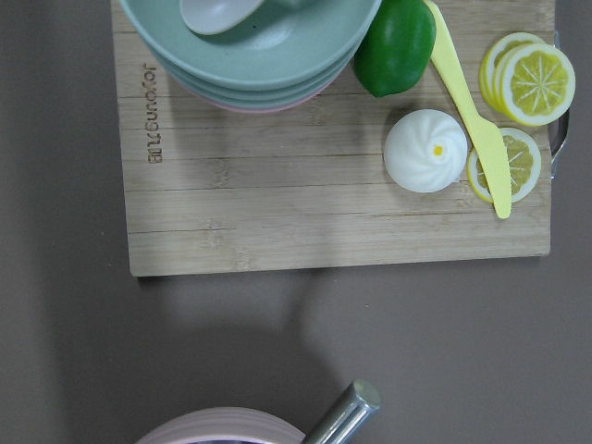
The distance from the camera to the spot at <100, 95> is 0.319 metres.
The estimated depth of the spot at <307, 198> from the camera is 0.323 metres.
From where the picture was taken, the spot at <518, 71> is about 0.311 metres away.
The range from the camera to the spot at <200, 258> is 0.322 metres.
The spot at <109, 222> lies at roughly 0.330 metres from the camera.
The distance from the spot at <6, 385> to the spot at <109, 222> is 0.156 metres.
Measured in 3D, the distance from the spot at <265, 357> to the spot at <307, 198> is 0.136 metres.
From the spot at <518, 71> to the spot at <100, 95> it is 0.309 metres.
